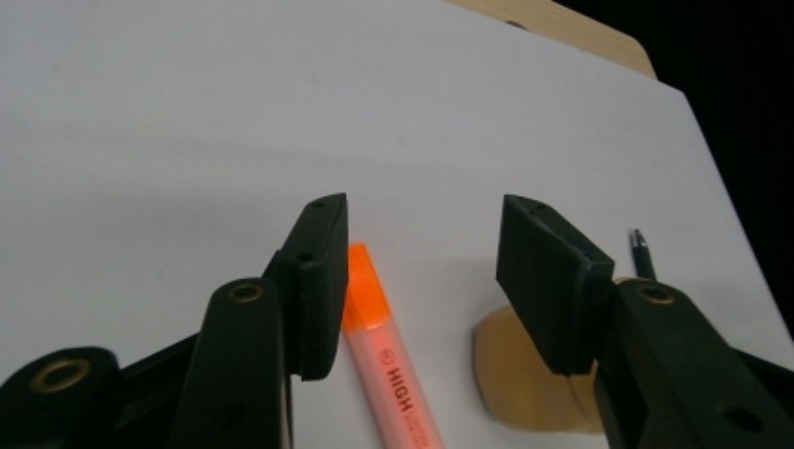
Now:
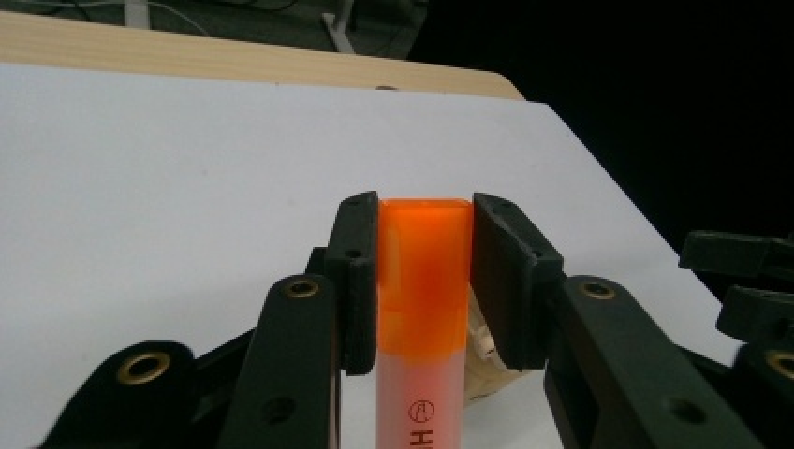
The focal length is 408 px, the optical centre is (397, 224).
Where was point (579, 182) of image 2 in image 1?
[695, 196]
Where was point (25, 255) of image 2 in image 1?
[104, 134]
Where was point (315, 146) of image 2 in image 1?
[432, 79]
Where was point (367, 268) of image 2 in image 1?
on the gripper
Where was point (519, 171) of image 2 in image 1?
[638, 167]
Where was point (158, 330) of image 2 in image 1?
[234, 261]
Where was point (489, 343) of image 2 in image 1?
hidden
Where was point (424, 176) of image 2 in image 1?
[539, 147]
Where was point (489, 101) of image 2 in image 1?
[624, 73]
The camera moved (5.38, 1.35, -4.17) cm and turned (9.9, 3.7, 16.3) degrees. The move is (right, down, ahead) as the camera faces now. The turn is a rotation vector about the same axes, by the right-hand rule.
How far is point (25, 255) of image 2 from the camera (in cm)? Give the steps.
In image 1: (104, 134)
Lens distortion: small
Corrected for the turn = (104, 134) rotated by (-9.9, -3.7, -16.3) degrees = (60, 295)
Disparity in y = 295 - 255 = 40 px
Pixels from centre = 295 - 224 = 71 px
Depth = (focal length * move down - pixels from centre * move ahead) / disparity = (408 * 1.35 - 71 * (-4.17)) / 40 = (550.8 - (-296.07)) / 40 = 846.87 / 40 = 21.2 cm
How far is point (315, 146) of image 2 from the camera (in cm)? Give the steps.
In image 1: (432, 79)
Lens distortion: small
Corrected for the turn = (432, 79) rotated by (-9.9, -3.7, -16.3) degrees = (374, 154)
Disparity in x = 374 - 315 = 59 px
Pixels from centre = 374 - 397 = -23 px
Depth = (focal length * move right - pixels from centre * move ahead) / disparity = (408 * 5.38 - (-23) * (-4.17)) / 59 = (2195.04 - 95.91) / 59 = 2099.13 / 59 = 35.6 cm
